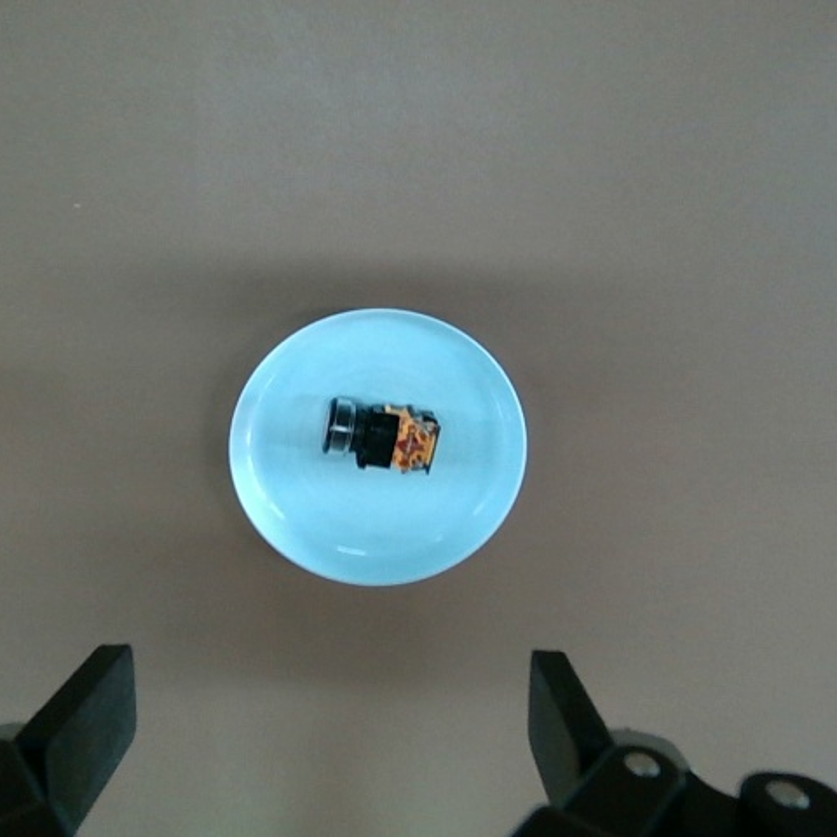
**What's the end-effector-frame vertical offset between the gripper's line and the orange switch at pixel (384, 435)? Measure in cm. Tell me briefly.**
Offset is 2.4 centimetres up.

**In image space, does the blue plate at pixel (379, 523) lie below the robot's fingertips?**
No.

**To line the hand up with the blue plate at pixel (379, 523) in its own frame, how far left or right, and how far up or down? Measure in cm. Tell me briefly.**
Go 1.1 centimetres to the right and 4.2 centimetres down.

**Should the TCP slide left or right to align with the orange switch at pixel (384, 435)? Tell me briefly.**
Going by the photo, right.

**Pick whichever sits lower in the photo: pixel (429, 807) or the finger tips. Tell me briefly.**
Pixel (429, 807) is lower in the photo.

